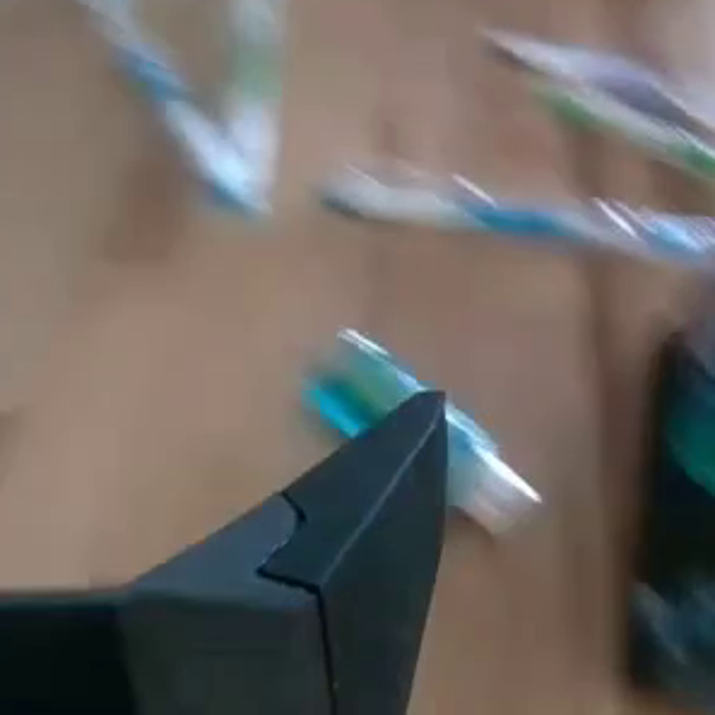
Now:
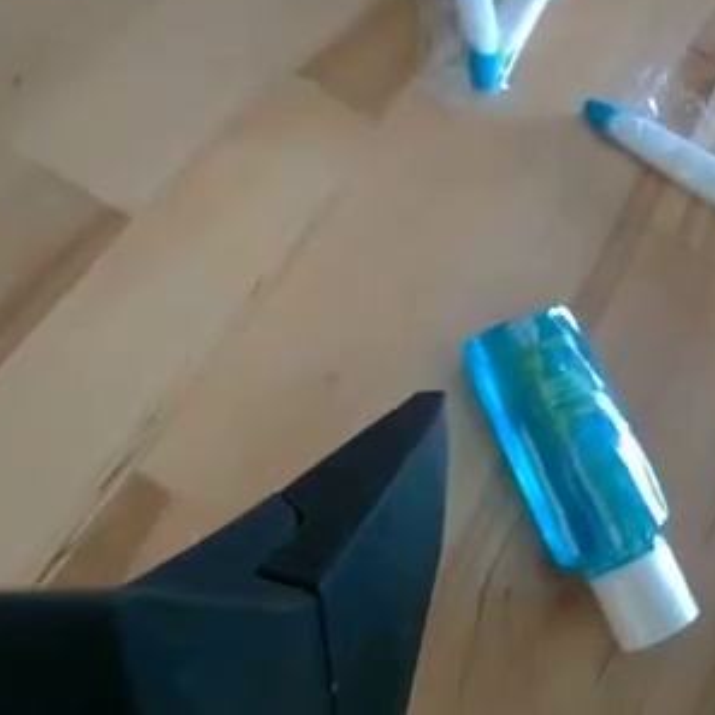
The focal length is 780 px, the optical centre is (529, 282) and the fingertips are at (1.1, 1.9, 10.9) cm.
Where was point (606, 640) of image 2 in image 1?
[482, 534]
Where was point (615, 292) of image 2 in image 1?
[388, 308]
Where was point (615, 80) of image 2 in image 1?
[336, 170]
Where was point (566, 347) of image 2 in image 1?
[369, 354]
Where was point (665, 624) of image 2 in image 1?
[518, 509]
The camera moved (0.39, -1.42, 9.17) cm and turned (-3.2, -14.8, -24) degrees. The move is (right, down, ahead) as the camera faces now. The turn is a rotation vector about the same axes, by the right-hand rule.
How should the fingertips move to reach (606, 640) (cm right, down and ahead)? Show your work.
Match in image 1: (482, 534)
Lens distortion: small
With the camera's turn undone = (482, 534) rotated by (3.2, 14.8, 24) degrees = (589, 489)
Disparity in y = 489 - 640 = -151 px
Pixels from centre = 489 - 282 = 207 px
Depth = (focal length × move down - pixels from centre × move ahead) / disparity = (780 × (-1.42) - 207 × 9.17) / (-151) = (-1107.6 - 1898.19) / (-151) = -3005.79 / (-151) = 19.9 cm
Right of the camera = (x - centre x) × depth / focal length = (606 - 529) × 19.9 / 780 = 2.0 cm
Down from the camera = (y - centre y) × depth / focal length = (640 - 282) × 19.9 / 780 = 9.1 cm
From the fingertips = (right, down, depth) - fingertips = (2.0, 9.1, 19.9) - (1.1, 1.9, 10.9) = (0.9, 7.2, 9.0) cm
Between the fingers? no
